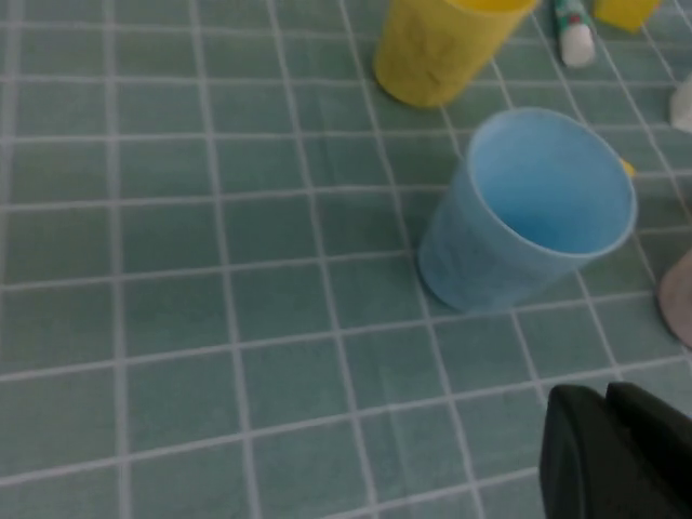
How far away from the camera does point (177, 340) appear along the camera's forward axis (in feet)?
1.001

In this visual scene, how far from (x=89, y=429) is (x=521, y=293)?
0.204 meters

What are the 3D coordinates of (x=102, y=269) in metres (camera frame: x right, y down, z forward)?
(-0.117, 0.001, 0.313)

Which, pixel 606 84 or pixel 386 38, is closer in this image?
pixel 386 38

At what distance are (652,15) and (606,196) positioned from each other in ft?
1.150

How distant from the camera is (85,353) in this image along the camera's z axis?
0.291 meters

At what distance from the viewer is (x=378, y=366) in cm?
32.5

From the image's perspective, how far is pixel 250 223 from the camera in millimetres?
348

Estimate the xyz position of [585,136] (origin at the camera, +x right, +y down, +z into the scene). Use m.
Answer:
(0.108, -0.059, 0.301)

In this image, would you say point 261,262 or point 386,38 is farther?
point 386,38

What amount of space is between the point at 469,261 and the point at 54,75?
0.249 metres

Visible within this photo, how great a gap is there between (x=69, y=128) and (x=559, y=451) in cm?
32.1

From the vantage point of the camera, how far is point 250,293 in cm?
32.7

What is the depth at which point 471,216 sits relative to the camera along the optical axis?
0.927 ft

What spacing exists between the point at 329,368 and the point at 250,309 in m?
0.048

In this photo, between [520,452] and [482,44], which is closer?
[520,452]

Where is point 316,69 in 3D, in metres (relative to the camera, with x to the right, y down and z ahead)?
(-0.020, -0.126, 0.421)

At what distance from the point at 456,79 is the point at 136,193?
195 mm

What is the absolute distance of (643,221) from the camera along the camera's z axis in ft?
1.408

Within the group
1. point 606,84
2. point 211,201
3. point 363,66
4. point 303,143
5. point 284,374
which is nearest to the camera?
point 284,374

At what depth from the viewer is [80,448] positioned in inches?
10.62

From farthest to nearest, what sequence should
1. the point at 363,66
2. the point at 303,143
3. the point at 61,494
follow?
the point at 363,66 > the point at 303,143 > the point at 61,494

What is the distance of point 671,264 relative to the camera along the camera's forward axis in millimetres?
414
